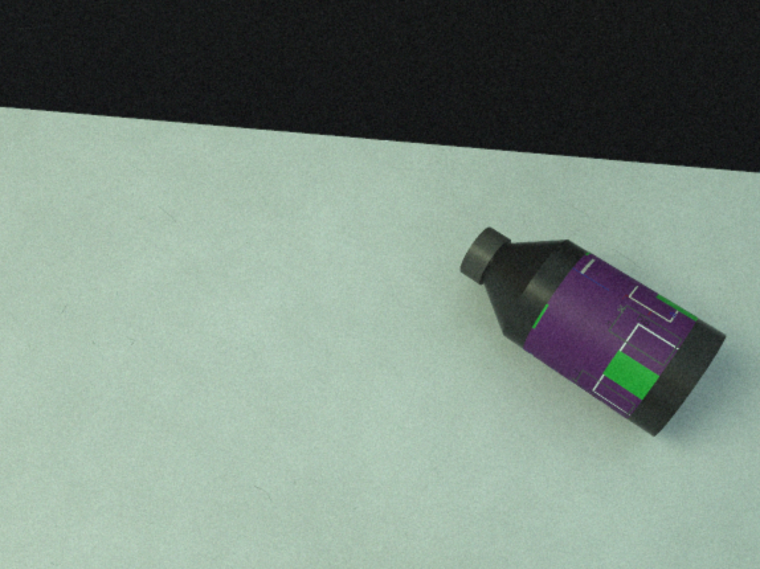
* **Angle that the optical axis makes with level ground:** 59 degrees
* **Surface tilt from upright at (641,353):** 59 degrees
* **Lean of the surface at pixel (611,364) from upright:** 35 degrees
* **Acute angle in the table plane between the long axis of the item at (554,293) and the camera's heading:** 55 degrees
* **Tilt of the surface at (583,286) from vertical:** 83 degrees
